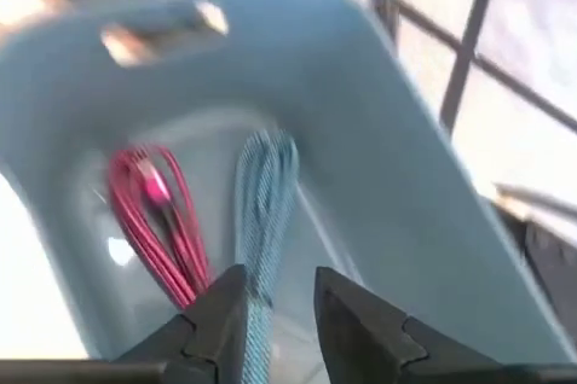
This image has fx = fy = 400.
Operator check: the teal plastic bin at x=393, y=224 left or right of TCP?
right

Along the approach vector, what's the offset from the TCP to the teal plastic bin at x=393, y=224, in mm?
about 74 millimetres

